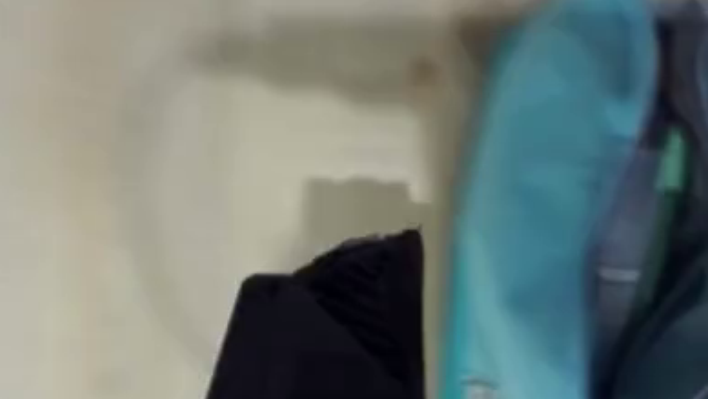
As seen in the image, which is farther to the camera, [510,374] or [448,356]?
[448,356]

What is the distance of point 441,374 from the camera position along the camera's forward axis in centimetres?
29.5

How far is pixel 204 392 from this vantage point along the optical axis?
0.321 meters

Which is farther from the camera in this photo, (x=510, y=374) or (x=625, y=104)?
(x=510, y=374)

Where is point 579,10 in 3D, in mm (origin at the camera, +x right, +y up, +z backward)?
(77, 64, -218)

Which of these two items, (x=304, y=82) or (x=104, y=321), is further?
(x=104, y=321)

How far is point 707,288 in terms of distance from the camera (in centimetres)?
22.6

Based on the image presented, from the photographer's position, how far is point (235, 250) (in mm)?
310

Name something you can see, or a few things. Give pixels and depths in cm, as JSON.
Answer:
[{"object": "pouch", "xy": [566, 394], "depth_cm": 22.8}]

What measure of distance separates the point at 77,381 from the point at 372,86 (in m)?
0.195

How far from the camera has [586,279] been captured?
0.223 metres

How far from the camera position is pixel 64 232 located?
31.6 centimetres

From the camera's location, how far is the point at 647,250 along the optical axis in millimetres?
261

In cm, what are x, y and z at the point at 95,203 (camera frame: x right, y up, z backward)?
(-11.5, -0.2, -31.3)

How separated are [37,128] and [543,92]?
222 millimetres

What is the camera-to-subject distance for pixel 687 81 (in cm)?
24.3

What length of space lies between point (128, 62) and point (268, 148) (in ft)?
0.231
